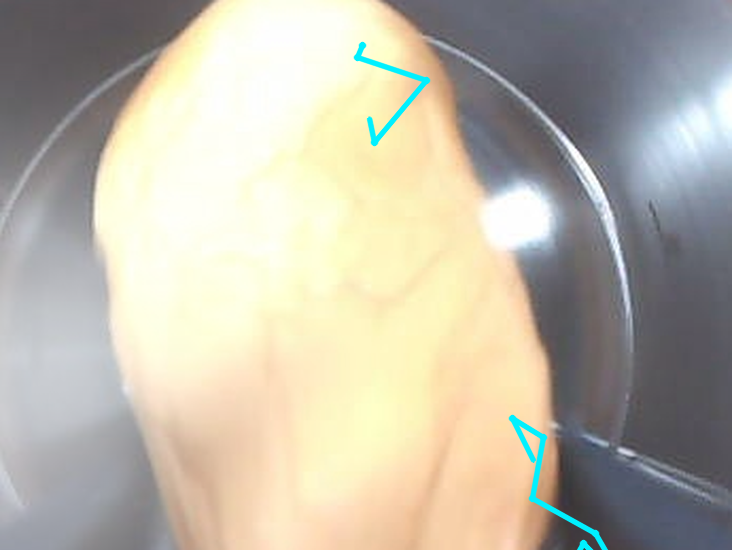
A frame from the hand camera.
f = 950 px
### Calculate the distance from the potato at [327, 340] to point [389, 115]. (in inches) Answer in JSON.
{"estimate_in": 1.0}

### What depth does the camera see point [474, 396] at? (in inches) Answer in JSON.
{"estimate_in": 3.8}

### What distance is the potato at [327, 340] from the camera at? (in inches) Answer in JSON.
{"estimate_in": 3.7}

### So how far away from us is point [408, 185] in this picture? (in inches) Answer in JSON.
{"estimate_in": 3.9}

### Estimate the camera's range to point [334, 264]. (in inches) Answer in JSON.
{"estimate_in": 3.7}

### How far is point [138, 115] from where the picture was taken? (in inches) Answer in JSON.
{"estimate_in": 4.0}

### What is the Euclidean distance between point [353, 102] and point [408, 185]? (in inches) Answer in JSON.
{"estimate_in": 0.4}

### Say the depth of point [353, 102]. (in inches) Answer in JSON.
{"estimate_in": 3.9}

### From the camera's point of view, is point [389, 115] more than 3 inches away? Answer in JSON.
{"estimate": true}

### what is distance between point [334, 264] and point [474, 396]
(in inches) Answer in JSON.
{"estimate_in": 0.8}

